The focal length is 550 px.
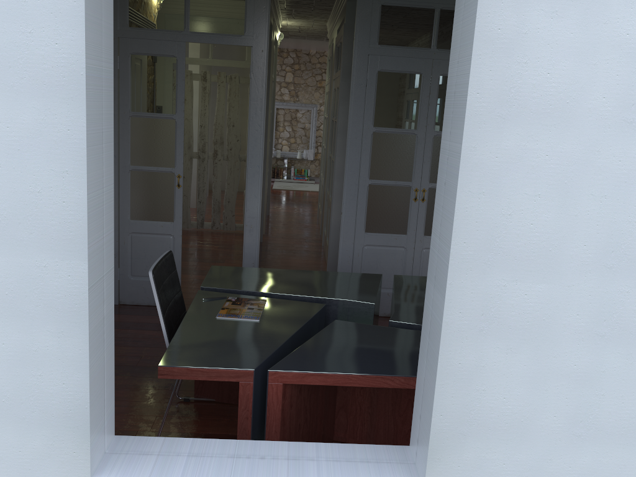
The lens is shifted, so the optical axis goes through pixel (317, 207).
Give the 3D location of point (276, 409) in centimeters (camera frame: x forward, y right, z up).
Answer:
(232, -18, -85)

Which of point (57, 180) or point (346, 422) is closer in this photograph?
point (57, 180)

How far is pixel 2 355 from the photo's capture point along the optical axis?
1.68 meters

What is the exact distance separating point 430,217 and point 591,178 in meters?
2.99

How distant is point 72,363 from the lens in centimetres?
170

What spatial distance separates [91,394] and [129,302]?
330 cm

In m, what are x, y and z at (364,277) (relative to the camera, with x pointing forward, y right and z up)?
(3.63, 0.31, -0.46)

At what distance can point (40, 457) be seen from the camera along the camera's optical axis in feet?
5.74

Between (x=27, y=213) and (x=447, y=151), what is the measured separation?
1227mm

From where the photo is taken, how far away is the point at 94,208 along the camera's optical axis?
145 cm

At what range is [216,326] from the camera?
106 inches

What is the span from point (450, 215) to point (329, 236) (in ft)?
14.5

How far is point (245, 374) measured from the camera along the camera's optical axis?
2288 millimetres

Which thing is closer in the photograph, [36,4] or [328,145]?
[36,4]

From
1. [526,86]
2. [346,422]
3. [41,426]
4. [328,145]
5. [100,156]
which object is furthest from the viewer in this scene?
[328,145]

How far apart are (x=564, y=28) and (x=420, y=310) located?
6.18 feet

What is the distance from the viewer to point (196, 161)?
8.84 meters

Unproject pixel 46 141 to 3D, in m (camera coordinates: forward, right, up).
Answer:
(1.57, -0.77, 0.19)

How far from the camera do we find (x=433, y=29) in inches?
171

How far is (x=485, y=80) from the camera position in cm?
159

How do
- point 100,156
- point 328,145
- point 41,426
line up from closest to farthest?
point 100,156, point 41,426, point 328,145

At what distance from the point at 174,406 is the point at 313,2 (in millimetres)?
5178

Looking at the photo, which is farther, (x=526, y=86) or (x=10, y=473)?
(x=10, y=473)
